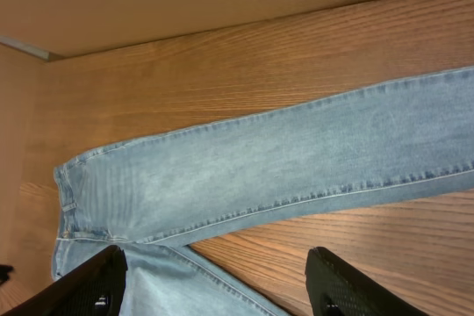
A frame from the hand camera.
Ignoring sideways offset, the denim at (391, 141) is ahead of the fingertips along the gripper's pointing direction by 28.1 centimeters.
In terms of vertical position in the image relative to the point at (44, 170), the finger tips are further down.
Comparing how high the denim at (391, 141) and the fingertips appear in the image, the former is higher.
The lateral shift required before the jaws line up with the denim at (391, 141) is 23.3 centimeters to the right.
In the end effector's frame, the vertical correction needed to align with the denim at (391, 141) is 6.7 centimeters down.
